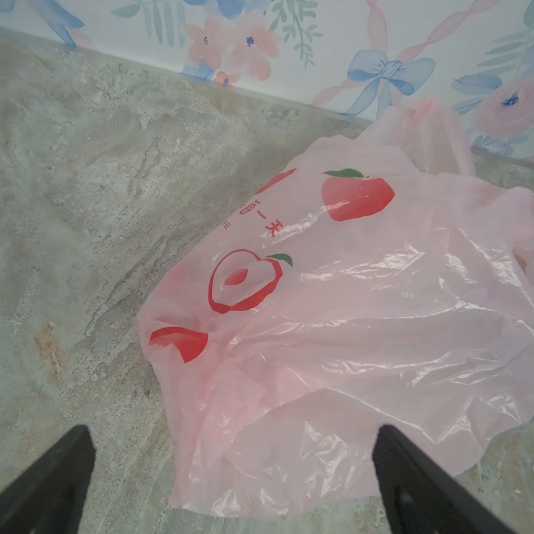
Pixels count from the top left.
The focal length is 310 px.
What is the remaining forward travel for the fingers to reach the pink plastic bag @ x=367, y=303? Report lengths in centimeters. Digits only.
13.3
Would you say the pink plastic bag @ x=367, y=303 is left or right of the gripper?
right
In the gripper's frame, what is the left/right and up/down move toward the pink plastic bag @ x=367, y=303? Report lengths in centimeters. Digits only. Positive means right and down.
9.7, 4.6
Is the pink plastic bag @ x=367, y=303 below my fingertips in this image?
no
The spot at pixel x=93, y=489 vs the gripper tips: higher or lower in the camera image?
lower
